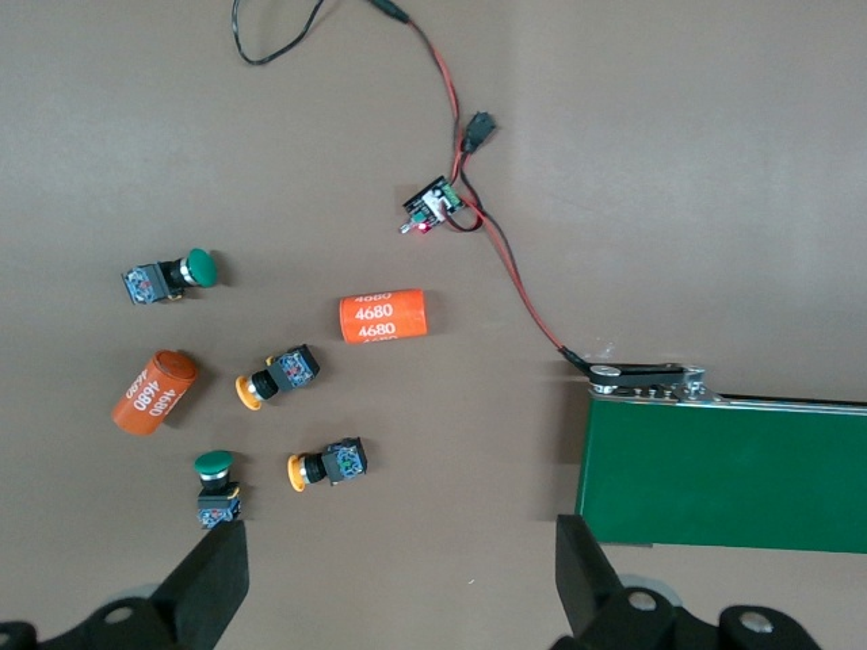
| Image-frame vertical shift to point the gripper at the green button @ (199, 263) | Up |
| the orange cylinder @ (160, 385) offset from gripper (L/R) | Left: 26.4 cm |
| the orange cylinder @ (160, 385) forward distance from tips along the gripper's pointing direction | 34.8 cm |
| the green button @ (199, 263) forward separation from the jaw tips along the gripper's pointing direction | 35.0 cm |
